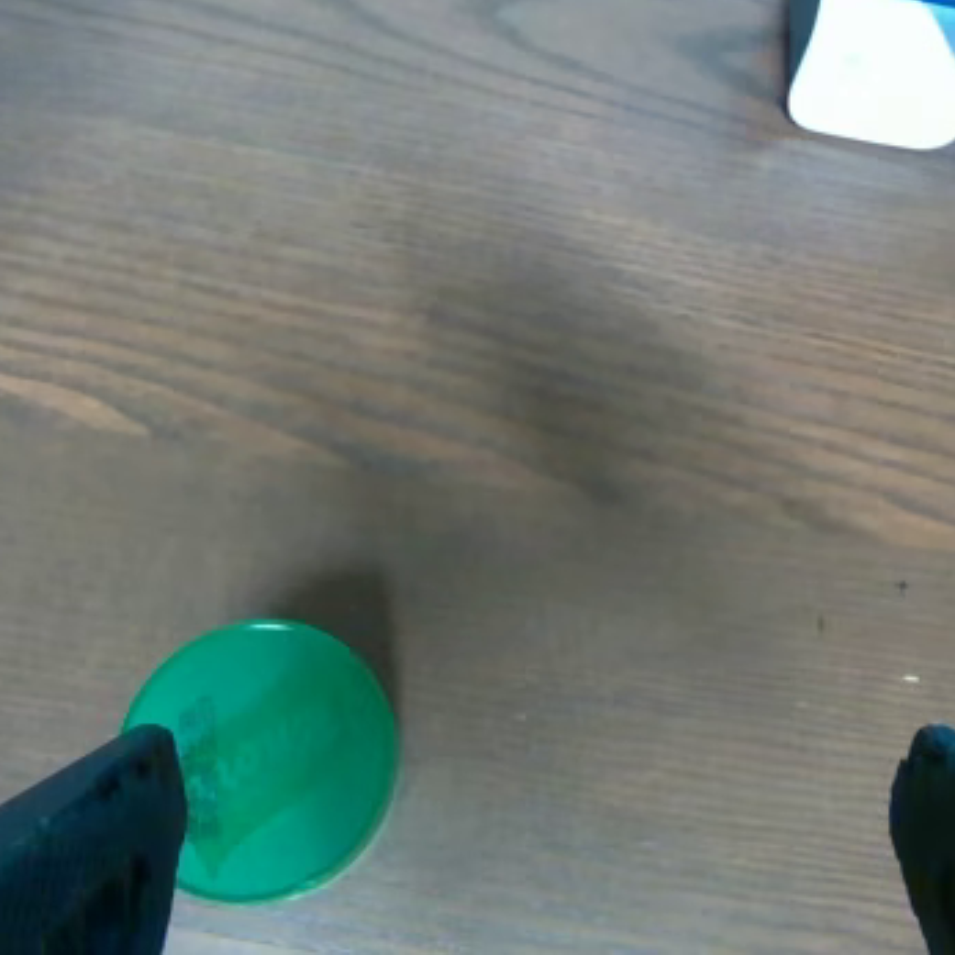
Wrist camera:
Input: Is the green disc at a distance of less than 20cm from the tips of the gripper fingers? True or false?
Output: true
